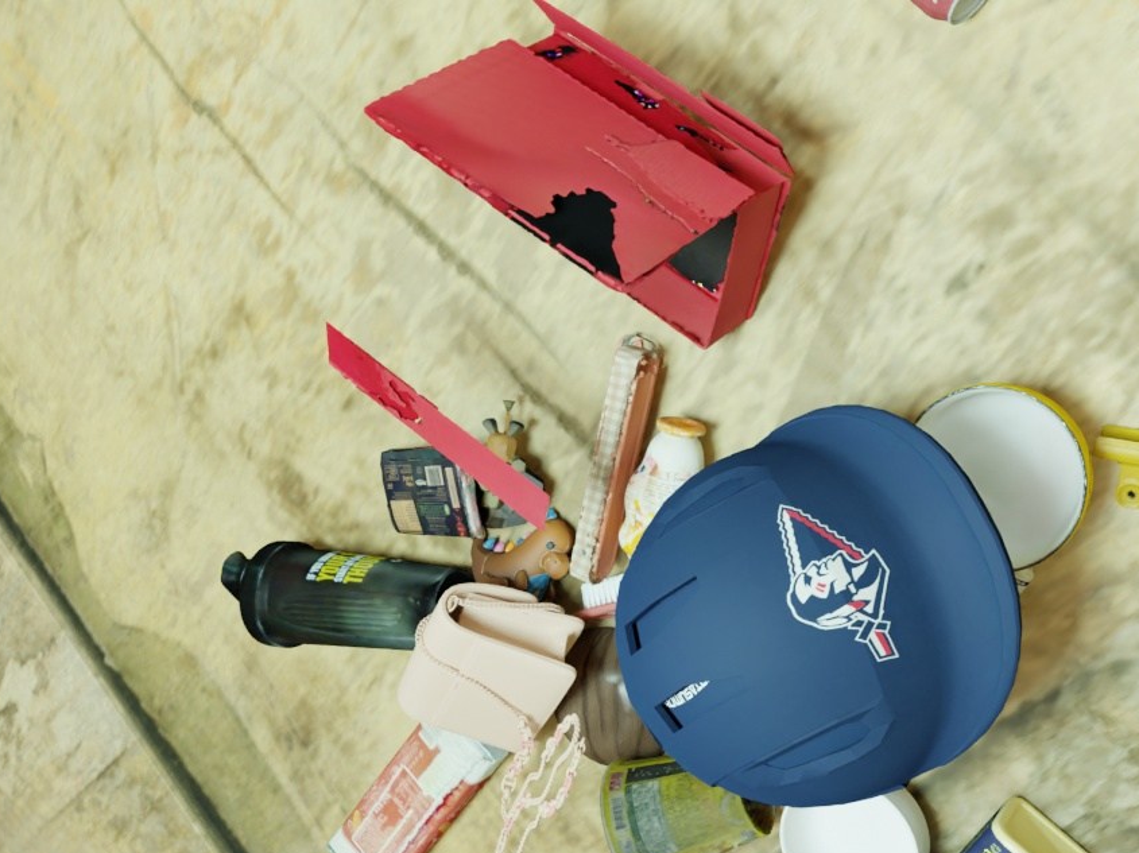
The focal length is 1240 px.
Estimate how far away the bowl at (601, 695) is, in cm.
98.4
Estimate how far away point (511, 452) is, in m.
0.944
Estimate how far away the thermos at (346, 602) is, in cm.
106.6
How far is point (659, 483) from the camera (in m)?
0.871
